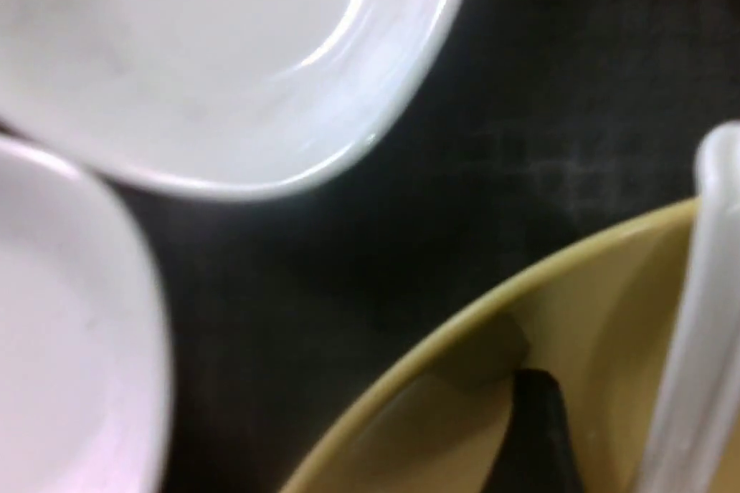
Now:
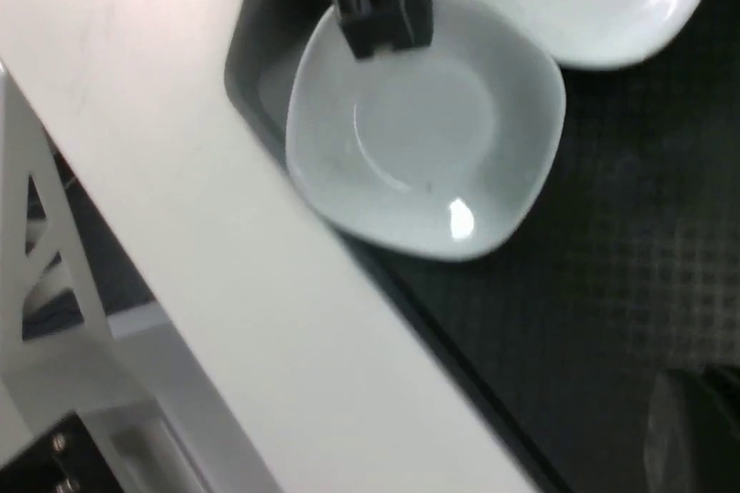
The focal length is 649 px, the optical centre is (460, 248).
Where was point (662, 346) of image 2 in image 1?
out of view
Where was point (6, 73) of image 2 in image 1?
out of view
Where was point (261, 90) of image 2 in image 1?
out of view
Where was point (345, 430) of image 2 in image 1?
out of view
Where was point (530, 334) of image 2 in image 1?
out of view
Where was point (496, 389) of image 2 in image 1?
out of view
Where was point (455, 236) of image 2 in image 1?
out of view
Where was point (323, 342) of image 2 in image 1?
out of view
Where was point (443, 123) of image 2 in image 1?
out of view
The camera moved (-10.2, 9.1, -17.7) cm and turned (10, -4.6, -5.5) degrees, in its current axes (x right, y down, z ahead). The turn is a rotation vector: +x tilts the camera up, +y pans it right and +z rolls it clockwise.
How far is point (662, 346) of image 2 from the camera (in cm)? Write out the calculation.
In image 1: out of view, so can't triangulate
Depth ≈ 32.2 cm
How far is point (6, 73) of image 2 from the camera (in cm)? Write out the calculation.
In image 1: out of view, so can't triangulate
Depth ≈ 40.9 cm
